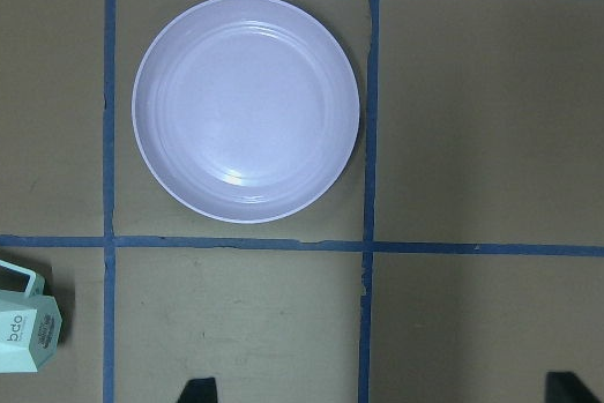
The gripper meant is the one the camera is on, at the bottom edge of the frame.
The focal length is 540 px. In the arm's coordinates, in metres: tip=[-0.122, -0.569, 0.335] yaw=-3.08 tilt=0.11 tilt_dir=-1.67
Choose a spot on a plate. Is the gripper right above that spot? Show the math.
Plate: at (245, 103)
Going straight down, the gripper lands at: (347, 255)
Error right in the picture ≈ -0.091 m
Error up in the picture ≈ 0.144 m
Picture right, in the arm's axes = (cos(yaw), sin(yaw)) = (cos(-3.08), sin(-3.08)) = (-0.998, -0.062)
Picture up, in the arm's axes = (-sin(yaw), cos(yaw)) = (0.062, -0.998)
Move = error right × picture right + error up × picture up = -0.091 × (-0.998, -0.062) + 0.144 × (0.062, -0.998) = (0.100, -0.138) m
Goal = tip + move = (-0.122, -0.569) + (0.100, -0.138) = (-0.022, -0.707) m
Distance to move = √(0.100² + (-0.138)²) = 0.170 m
Lined up (within 0.02 m)? 0.170 ≥ 0.02, so no
